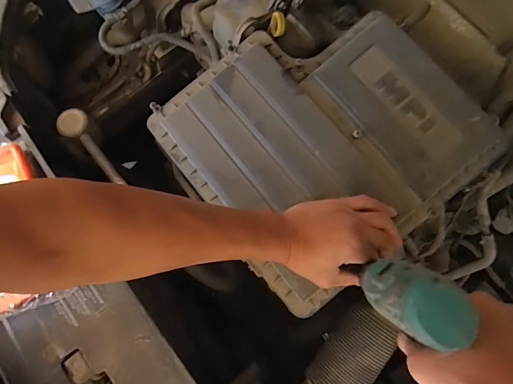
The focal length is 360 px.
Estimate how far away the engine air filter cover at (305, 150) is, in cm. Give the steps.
Opposite edges: (252, 270), (465, 91)
True span ≈ 36.6 cm
Span in pixels = sqrt((465 - 252)^2 + (270 - 91)^2) = 278 px
Depth = focal length * true span / span in pixels = 360 * 36.6 / 278 = 47.4 cm
